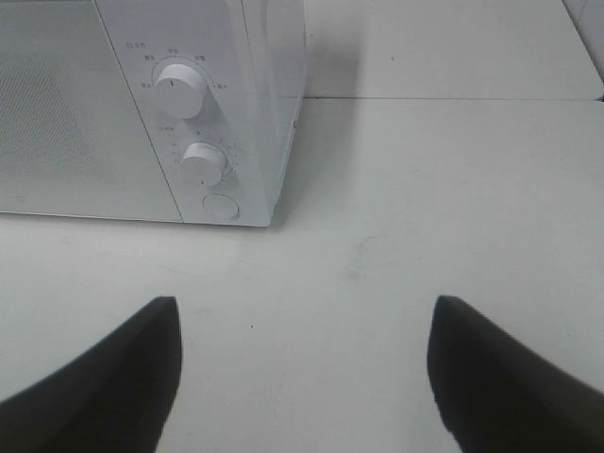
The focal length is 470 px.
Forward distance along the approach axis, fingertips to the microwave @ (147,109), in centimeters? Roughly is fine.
28 cm.
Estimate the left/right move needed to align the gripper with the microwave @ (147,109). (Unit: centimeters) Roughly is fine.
Left: 12 cm.
